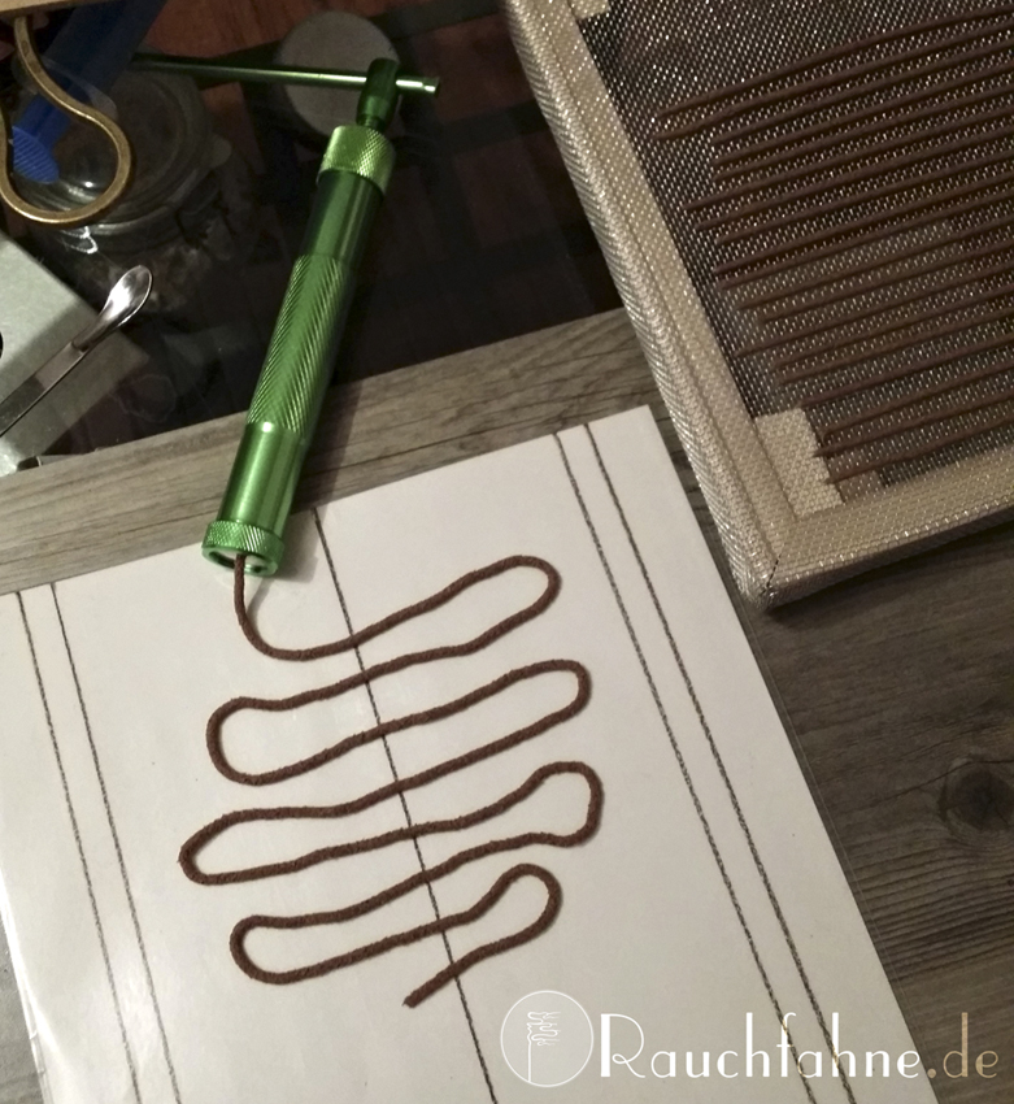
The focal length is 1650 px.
**Question:** I'd like the real length of the green metal extruder tool, please. I need it in cm. Digits only.
**Answer:** 17.0

**Question:** check: width of the green metal extruder tool < 0.94 cm?
**Answer:** No.

**Question:** Where along the depth axis is the green metal extruder tool, counting from the camera, in cm? Digits only.
**Answer:** 53.0

